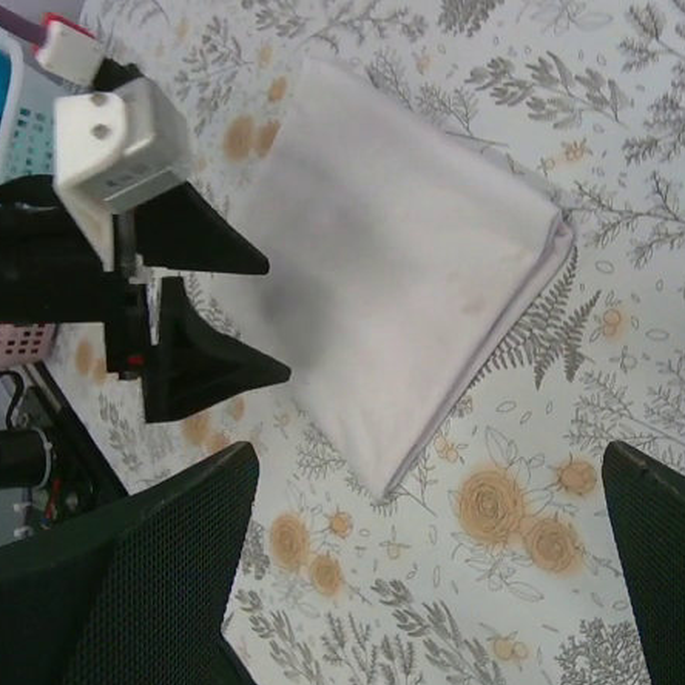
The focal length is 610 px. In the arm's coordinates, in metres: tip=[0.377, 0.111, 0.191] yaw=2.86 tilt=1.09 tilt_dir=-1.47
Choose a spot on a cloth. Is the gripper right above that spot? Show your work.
Cloth: pixel (408, 247)
Spot straight below the gripper: (644, 445)
Offset right in the picture ≈ -0.143 m
Offset up in the picture ≈ 0.124 m
Picture right, in the arm's axes = (cos(yaw), sin(yaw)) = (cos(2.86), sin(2.86)) = (-0.961, 0.278)
Picture up, in the arm's axes = (-sin(yaw), cos(yaw)) = (-0.278, -0.961)
Move = offset right × picture right + offset up × picture up = -0.143 × (-0.961, 0.278) + 0.124 × (-0.278, -0.961) = (0.103, -0.159) m
Goal = tip + move = (0.377, 0.111) + (0.103, -0.159) = (0.480, -0.048) m
Distance to move = √(0.103² + (-0.159)²) = 0.189 m
Lined up (within 0.02 m)? 0.189 ≥ 0.02, so no
